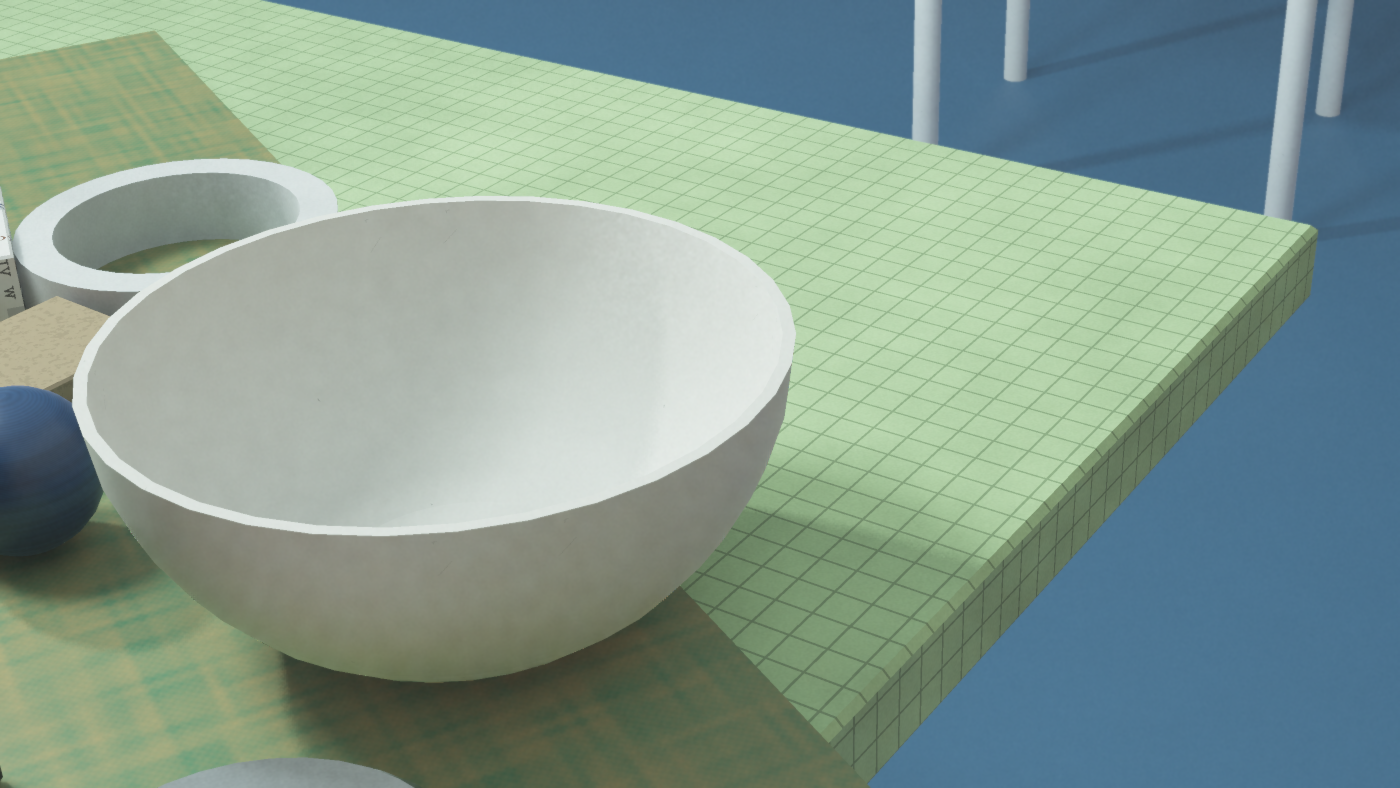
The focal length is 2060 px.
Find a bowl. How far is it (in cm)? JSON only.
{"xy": [440, 425], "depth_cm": 54.3}
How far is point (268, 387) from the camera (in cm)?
52.7
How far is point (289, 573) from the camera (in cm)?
41.0
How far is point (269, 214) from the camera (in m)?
0.676
